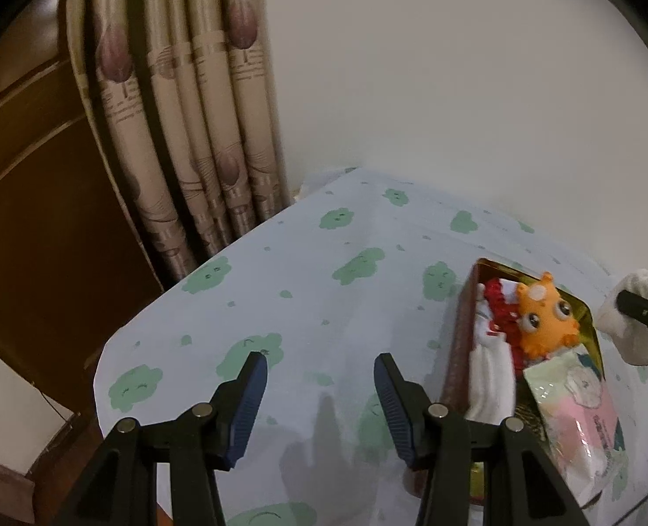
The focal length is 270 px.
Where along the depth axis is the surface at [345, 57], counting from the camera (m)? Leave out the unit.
0.427

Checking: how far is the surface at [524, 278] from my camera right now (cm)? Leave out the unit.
24.0

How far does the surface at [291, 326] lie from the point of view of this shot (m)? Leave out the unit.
0.250

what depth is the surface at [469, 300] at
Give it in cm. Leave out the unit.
22.9

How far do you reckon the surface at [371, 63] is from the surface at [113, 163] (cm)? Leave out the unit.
55.8

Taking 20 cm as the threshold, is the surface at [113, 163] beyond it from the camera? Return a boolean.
true

